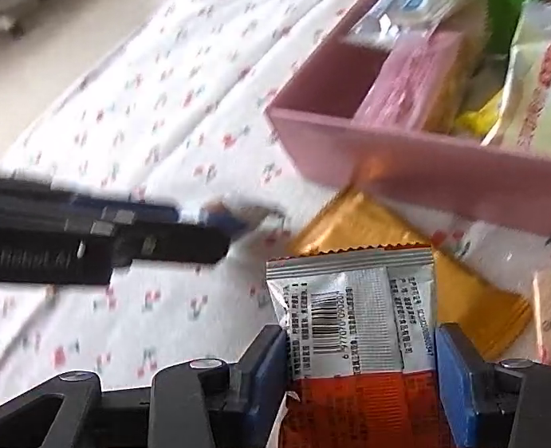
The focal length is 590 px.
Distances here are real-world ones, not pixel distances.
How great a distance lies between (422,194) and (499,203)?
3.6cm

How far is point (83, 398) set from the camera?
0.084 m

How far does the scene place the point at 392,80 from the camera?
267 mm

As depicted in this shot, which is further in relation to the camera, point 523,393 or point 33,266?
point 33,266

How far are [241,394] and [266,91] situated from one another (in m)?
0.289

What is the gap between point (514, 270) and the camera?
0.215 metres

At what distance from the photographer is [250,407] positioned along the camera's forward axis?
0.095 metres

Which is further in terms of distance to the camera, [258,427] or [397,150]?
[397,150]

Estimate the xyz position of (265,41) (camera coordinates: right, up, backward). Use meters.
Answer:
(-0.009, 0.129, -0.408)

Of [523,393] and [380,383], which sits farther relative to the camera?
[380,383]

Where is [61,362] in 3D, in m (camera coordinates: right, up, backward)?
(-0.109, -0.070, -0.283)

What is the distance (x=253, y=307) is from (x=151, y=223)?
7.9 centimetres

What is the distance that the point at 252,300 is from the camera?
0.846 feet

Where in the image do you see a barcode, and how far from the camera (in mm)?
(328, 322), 134 mm

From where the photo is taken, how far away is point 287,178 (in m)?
0.301

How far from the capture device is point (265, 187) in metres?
0.303

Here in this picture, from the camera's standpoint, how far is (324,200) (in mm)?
279

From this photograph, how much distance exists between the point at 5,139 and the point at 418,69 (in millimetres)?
1381
